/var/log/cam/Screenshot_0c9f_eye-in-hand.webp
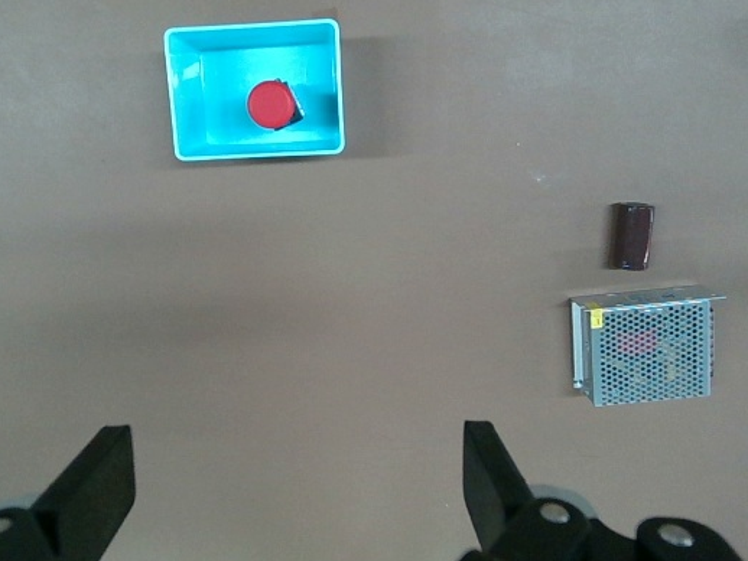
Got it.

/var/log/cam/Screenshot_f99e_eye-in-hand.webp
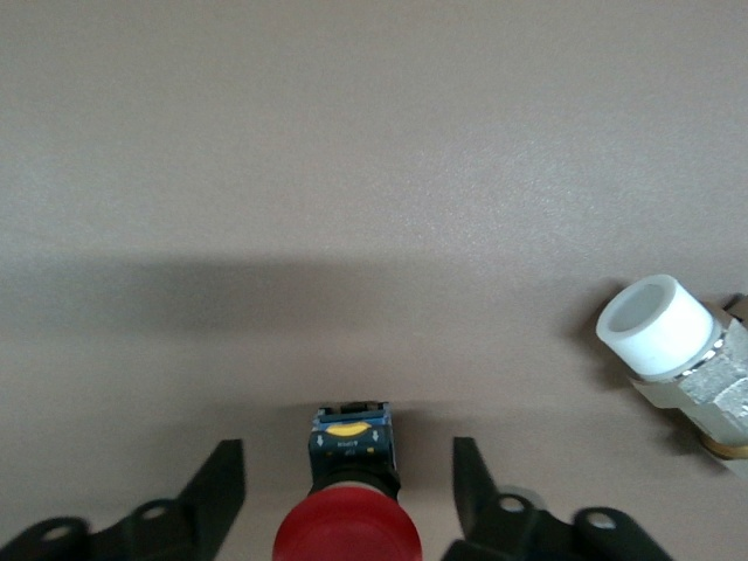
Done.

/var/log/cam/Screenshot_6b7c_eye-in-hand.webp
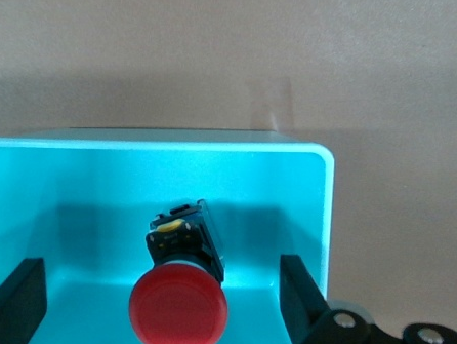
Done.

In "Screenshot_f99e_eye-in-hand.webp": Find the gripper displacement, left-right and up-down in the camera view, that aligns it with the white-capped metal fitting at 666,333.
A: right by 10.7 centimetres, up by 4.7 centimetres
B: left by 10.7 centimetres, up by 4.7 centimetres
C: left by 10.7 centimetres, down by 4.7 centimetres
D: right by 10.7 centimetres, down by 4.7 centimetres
A
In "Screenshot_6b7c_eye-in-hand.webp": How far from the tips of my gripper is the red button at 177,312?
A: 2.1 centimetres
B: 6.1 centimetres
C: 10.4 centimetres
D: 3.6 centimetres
A
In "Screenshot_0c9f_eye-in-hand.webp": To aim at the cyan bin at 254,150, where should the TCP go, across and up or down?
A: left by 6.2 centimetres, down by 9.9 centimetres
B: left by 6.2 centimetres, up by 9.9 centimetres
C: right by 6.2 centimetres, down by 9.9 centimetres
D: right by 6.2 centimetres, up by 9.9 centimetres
B
